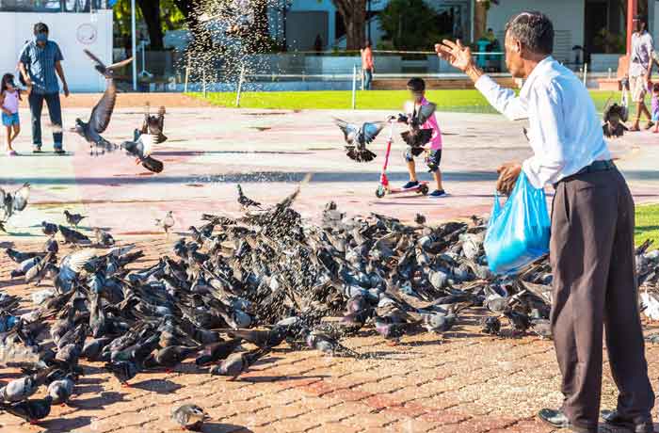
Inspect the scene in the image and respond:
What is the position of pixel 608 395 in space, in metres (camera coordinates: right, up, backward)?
(1.48, -0.95, -5.47)

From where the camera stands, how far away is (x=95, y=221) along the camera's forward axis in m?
10.8

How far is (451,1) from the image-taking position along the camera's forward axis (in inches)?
2103

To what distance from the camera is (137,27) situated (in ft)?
190

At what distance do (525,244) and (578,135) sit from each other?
57 centimetres

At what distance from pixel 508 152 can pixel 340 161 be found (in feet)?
9.86

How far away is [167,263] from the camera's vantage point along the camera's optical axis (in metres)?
7.82

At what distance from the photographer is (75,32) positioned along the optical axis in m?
35.6

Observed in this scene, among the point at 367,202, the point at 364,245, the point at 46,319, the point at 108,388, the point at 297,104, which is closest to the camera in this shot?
the point at 108,388

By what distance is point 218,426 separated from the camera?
16.4 feet

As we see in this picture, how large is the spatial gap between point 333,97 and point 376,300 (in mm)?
25998

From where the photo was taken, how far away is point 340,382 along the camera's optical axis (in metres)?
5.69

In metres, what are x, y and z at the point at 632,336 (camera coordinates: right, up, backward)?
(1.42, -0.56, -4.83)

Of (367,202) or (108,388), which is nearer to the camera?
(108,388)

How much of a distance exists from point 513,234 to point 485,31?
4390cm

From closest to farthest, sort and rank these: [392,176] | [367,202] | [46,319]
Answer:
[46,319], [367,202], [392,176]

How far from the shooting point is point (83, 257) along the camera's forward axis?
7.82 meters

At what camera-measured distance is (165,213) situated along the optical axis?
11281 millimetres

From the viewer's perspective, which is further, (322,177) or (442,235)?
(322,177)

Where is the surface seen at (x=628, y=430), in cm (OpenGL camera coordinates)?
(143, -102, -493)

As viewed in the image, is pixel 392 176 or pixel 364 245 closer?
pixel 364 245

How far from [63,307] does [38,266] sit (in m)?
1.24

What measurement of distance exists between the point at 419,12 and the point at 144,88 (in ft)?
51.1
